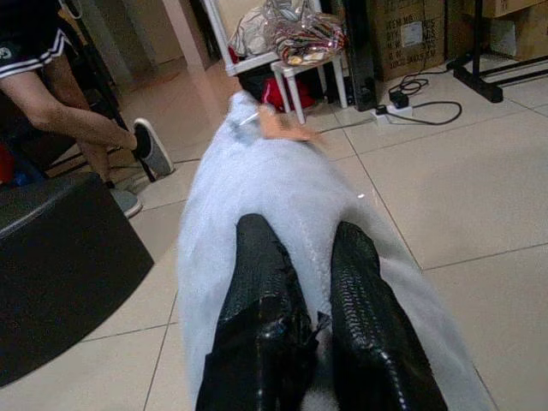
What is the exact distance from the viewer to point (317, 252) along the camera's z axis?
0.235 feet

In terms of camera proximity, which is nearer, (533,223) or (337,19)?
(533,223)

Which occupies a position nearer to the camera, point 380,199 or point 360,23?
point 380,199

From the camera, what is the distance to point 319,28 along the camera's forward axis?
1.27 m

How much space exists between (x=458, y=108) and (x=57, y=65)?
1.32m

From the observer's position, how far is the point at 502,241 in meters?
0.70

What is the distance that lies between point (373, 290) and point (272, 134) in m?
0.12

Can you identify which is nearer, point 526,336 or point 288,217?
point 288,217

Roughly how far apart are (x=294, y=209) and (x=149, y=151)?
1.37m

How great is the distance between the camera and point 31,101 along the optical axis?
1009mm

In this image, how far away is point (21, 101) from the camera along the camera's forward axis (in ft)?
3.30

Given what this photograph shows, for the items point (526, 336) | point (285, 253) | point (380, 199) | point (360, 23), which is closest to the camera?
point (285, 253)

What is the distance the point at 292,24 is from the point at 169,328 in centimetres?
109.1

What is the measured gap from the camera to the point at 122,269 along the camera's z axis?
35.38 inches

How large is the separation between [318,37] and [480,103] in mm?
606

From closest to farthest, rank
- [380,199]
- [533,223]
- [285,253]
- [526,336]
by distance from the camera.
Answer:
[285,253] → [526,336] → [533,223] → [380,199]

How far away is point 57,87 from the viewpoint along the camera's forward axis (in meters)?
1.13

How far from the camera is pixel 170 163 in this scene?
1429 mm

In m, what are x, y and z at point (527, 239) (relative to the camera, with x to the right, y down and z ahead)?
(0.501, 0.076, 0.690)

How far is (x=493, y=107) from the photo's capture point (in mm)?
1116

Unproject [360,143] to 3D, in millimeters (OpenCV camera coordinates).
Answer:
(294, -195, 1179)

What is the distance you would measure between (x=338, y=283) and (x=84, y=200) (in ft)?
2.89

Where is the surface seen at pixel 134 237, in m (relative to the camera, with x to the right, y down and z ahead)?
(-0.377, 0.099, 0.944)
